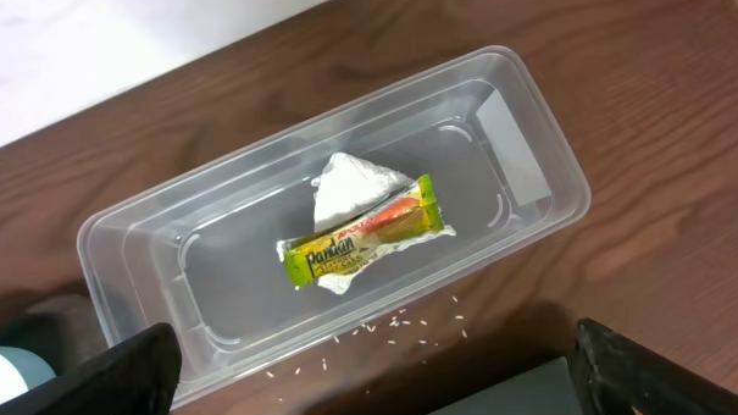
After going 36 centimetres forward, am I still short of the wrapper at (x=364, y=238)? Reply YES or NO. NO
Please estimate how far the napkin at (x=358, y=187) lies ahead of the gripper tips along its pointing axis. 9 inches
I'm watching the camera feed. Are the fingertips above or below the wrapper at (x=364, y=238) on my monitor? below
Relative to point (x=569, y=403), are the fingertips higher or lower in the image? higher
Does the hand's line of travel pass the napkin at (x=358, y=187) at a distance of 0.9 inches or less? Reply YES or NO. NO
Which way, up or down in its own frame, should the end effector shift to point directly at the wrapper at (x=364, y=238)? down
